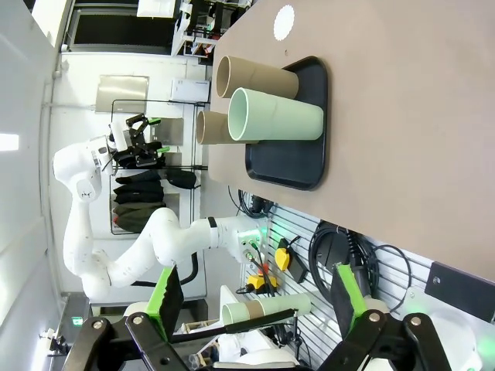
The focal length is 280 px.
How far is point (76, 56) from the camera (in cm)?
339.7
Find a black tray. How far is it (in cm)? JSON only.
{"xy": [292, 164], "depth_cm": 58.9}
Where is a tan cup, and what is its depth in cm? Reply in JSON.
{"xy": [236, 73], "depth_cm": 48.2}
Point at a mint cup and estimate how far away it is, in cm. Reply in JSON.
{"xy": [260, 116], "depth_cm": 42.0}
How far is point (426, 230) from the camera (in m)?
0.306
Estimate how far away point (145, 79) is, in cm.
386.1
